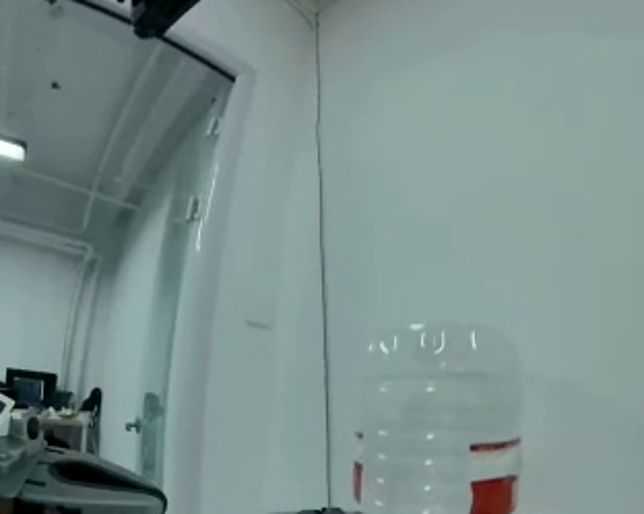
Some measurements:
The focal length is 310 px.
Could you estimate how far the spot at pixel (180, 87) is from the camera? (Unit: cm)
Around 236.8 cm.
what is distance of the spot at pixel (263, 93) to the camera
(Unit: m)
It's roughly 1.245 m from the lens.
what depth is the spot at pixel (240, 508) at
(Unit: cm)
It's about 67.3 cm away.
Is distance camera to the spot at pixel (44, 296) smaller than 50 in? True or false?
False.
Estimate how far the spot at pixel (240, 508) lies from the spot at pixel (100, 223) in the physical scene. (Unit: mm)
approx 4191 mm
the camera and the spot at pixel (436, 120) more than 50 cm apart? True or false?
True.
